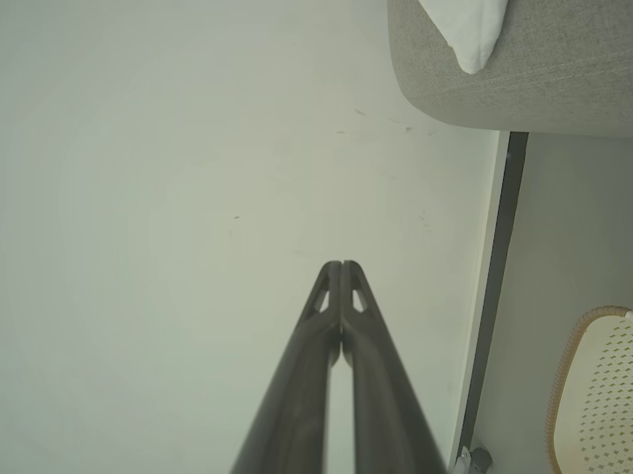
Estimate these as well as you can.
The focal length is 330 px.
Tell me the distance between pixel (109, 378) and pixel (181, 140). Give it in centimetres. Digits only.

57.5

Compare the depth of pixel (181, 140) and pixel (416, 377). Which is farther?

pixel (416, 377)

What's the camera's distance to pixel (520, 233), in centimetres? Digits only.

62.4

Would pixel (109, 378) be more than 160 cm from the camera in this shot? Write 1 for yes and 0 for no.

0

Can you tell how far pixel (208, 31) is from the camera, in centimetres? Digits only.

53.6

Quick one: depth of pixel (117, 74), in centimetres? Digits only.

55.2

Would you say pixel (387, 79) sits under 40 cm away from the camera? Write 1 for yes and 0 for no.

0

